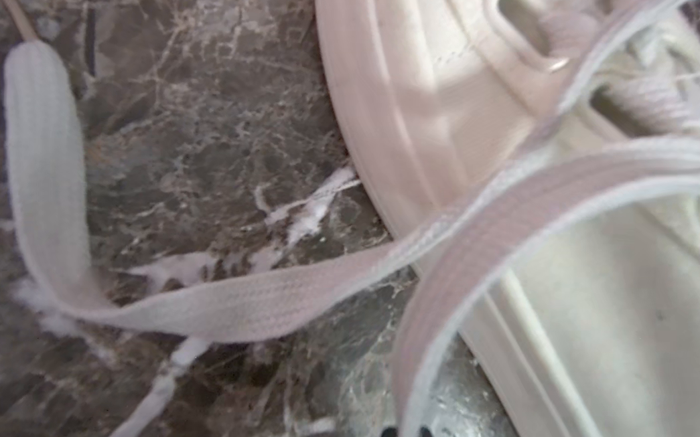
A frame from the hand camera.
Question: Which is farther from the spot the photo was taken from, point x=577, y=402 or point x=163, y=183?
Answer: point x=163, y=183

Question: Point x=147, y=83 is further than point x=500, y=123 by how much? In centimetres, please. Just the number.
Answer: 2.5

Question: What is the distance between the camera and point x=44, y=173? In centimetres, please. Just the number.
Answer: 11.7

